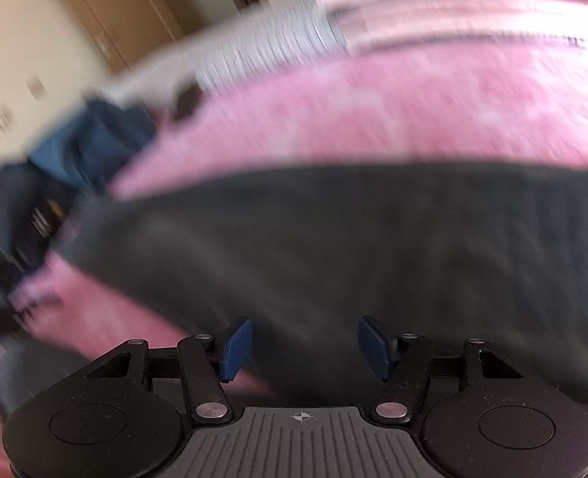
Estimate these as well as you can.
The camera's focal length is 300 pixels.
The spot at (328, 166) and the spot at (91, 256): which is further from the camera?

The spot at (91, 256).

How much more distant than the spot at (190, 391) is the spot at (96, 170), in inches?

Around 17.8 inches.

Looking from the camera, how much further away is the spot at (289, 271) than the spot at (554, 306), in inches?

Around 4.4 inches.

Next, the distance between the spot at (258, 96) and the spot at (190, 391). Give it in inches.

Around 23.0 inches.

What's the depth to the spot at (258, 96), in inches?

Around 21.8 inches.

